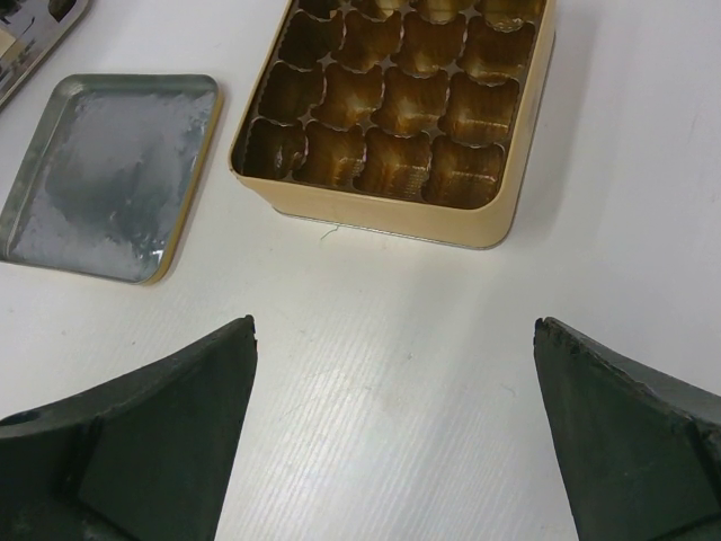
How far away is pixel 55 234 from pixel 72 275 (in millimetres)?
44

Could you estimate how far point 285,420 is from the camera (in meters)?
0.318

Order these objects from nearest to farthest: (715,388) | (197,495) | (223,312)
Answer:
(197,495)
(715,388)
(223,312)

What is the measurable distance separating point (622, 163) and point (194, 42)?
1.241 feet

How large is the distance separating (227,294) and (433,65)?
215mm

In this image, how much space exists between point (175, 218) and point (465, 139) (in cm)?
23.2

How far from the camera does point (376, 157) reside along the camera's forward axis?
316 mm

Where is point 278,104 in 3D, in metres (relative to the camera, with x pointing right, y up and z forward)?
(-0.055, 0.113, 0.336)

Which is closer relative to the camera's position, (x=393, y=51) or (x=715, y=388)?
(x=715, y=388)

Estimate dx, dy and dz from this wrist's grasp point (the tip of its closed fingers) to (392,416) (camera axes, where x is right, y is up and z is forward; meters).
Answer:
(0.010, -0.072, 0.147)

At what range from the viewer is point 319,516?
29.3 cm

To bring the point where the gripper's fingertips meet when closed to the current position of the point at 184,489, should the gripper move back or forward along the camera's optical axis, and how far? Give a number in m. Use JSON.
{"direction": "back", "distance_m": 0.049}

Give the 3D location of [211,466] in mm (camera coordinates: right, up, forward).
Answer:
(-34, -45, 114)

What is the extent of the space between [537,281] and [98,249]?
0.344 m

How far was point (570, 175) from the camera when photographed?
302mm

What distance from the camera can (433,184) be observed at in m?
0.301

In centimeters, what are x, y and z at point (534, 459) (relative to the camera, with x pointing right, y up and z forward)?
(9.7, -10.5, 26.3)

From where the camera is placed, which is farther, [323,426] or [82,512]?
[323,426]

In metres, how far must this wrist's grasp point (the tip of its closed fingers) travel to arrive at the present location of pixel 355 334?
0.173

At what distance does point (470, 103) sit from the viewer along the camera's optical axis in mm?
304

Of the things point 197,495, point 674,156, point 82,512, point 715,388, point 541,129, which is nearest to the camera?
point 82,512

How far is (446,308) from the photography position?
0.304 meters

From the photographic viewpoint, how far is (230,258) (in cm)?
36.9

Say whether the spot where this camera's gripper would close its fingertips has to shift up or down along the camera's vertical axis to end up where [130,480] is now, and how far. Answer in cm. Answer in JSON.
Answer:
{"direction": "down", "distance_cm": 1.7}

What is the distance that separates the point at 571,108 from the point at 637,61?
0.053 meters

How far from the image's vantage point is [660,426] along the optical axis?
0.242 feet
